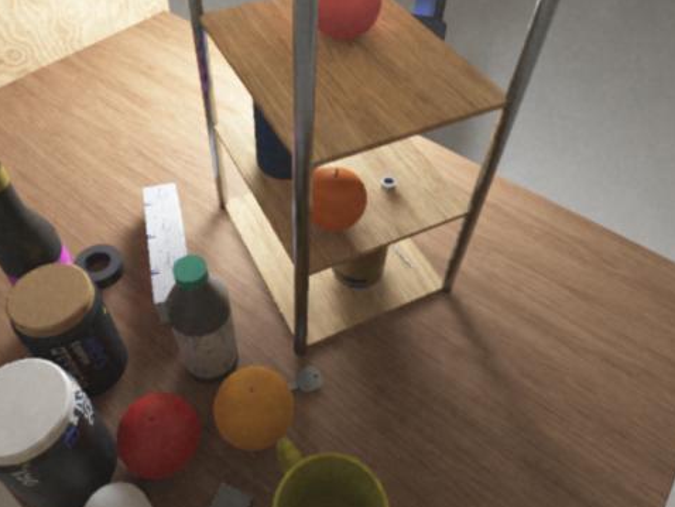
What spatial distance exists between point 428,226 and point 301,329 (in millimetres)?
167

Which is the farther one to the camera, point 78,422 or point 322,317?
point 322,317

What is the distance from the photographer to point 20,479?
1.353 feet

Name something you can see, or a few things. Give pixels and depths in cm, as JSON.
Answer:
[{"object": "jar", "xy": [68, 325], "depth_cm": 46.8}, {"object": "key", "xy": [307, 380], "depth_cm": 59.1}, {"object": "ball", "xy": [349, 9], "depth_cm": 46.0}]

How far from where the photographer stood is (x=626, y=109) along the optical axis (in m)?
2.121

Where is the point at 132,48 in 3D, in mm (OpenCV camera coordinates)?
(-385, -383, 981)

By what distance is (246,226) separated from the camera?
2.351 ft

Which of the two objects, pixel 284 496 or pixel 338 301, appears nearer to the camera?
pixel 284 496

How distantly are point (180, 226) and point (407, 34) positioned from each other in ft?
1.143

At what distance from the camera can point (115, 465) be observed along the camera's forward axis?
0.517 m

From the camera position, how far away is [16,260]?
49.6cm

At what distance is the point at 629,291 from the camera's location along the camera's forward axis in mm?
696

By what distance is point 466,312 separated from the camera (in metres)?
0.661

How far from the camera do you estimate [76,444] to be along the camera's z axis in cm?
43.2

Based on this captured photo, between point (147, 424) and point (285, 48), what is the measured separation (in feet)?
1.191

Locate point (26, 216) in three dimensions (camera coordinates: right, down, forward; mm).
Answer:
(-288, -34, 488)

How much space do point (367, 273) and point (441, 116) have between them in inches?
9.55

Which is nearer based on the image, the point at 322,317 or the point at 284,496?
the point at 284,496
